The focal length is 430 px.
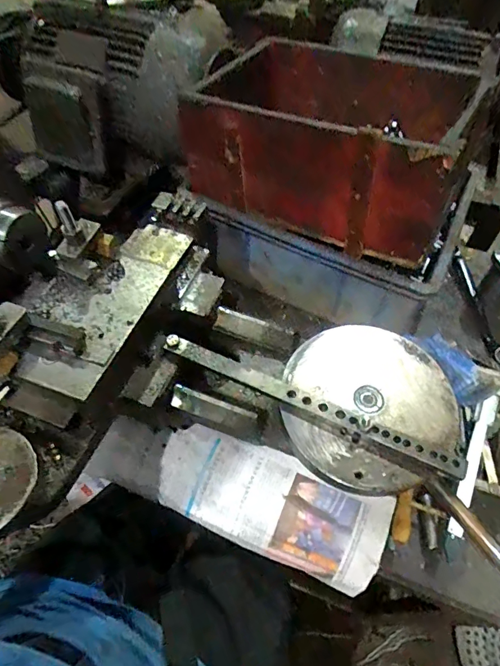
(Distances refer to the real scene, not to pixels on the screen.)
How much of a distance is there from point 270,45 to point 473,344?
1.819ft

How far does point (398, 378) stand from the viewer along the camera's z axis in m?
0.477

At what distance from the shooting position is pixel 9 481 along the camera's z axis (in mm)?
381

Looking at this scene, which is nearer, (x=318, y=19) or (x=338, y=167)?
(x=338, y=167)

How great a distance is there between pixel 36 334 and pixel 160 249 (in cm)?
20.4

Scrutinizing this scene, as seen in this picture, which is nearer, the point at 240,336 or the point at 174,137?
the point at 240,336

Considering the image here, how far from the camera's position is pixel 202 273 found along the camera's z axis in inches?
22.49

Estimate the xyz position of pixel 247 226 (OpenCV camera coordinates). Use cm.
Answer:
(-0.3, -15.1, 62.6)

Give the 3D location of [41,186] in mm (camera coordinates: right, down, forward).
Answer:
(-350, -245, 742)

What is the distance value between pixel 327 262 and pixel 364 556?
383 millimetres

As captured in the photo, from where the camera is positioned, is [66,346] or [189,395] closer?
[66,346]

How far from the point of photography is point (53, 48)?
2.265 feet

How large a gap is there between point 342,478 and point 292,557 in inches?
6.05

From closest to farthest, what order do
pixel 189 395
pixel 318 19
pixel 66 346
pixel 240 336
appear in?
pixel 66 346
pixel 189 395
pixel 240 336
pixel 318 19

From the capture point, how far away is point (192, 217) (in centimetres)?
57.9

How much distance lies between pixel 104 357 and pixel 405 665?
3.584 feet

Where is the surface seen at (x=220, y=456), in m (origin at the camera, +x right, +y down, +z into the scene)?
(-0.036, 0.154, 0.527)

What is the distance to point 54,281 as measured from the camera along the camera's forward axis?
0.469m

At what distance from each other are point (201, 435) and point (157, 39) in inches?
21.77

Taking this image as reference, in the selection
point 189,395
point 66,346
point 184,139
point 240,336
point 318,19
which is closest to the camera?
point 66,346

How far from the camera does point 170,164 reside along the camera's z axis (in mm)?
753

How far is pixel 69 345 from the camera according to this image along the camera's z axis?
42.1 centimetres

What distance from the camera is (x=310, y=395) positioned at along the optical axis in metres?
0.451
